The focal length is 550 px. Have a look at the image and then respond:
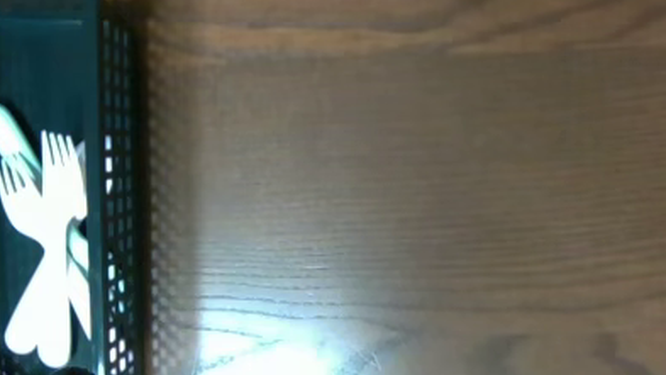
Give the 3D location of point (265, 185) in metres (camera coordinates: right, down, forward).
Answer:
(-0.044, -0.001, 0.356)

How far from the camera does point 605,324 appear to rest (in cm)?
34.9

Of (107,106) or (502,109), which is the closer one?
(107,106)

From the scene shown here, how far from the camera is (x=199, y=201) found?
35.9 centimetres

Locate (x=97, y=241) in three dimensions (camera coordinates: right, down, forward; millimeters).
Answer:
(-118, 27, 276)

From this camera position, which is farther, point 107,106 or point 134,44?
point 134,44

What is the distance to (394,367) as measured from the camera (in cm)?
35.9

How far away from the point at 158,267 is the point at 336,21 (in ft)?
0.64

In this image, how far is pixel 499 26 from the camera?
0.34 m

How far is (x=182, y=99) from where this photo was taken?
356mm

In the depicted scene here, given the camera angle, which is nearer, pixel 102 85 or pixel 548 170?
pixel 102 85

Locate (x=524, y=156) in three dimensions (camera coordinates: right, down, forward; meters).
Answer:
(0.120, -0.019, 0.345)

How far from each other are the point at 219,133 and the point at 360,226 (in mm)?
108

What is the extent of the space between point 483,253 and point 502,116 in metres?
0.09

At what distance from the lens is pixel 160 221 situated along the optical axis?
1.186ft

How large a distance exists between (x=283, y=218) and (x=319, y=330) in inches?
3.06

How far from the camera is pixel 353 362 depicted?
36.0cm

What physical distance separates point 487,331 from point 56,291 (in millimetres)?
281

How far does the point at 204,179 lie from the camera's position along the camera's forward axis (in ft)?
1.18

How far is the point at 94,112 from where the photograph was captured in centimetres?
27.6

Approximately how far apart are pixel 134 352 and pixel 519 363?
0.818 feet
